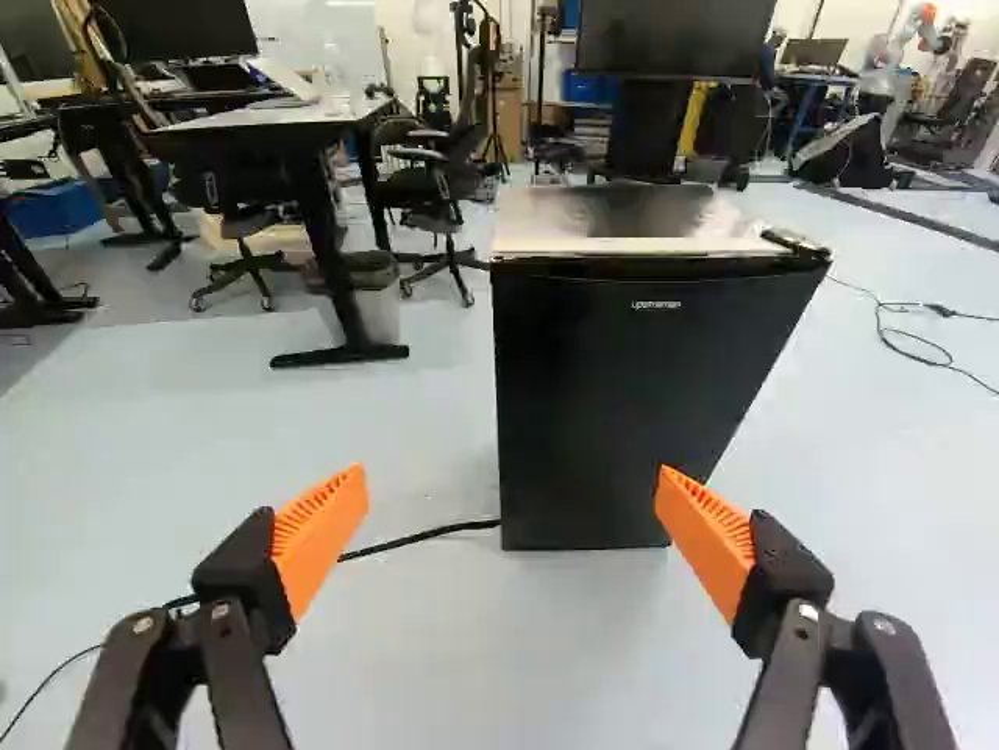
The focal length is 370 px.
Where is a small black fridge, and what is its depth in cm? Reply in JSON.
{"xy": [603, 422], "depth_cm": 67.8}
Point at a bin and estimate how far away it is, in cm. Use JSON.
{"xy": [367, 297], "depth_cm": 143.5}
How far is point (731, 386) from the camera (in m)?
0.633
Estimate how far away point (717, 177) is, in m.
3.569
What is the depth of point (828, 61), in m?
4.616
